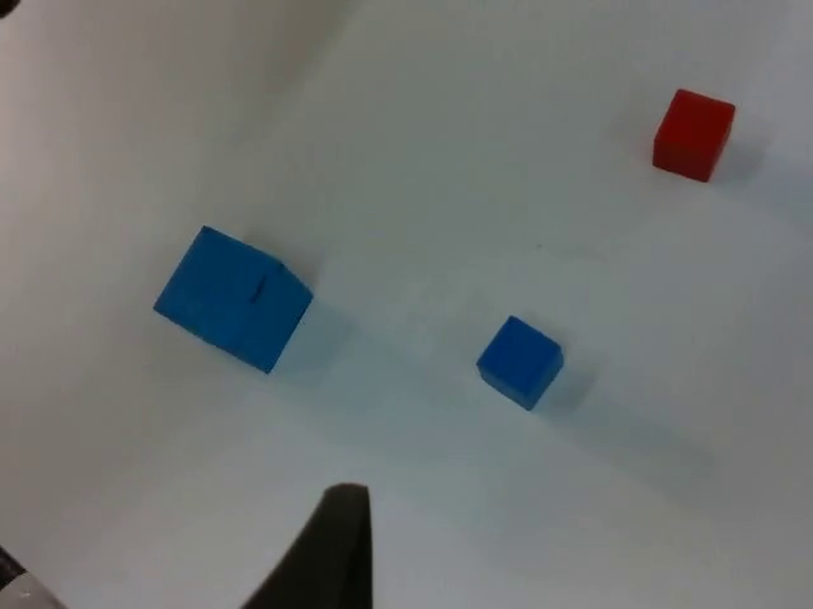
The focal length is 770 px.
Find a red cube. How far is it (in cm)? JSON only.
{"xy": [692, 132], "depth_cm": 37.6}
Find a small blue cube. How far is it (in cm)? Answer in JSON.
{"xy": [520, 360], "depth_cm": 35.4}
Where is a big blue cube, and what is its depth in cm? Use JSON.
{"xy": [235, 297], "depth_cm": 36.9}
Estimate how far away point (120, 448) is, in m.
0.415
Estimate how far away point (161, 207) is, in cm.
46.0
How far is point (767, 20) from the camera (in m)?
0.419
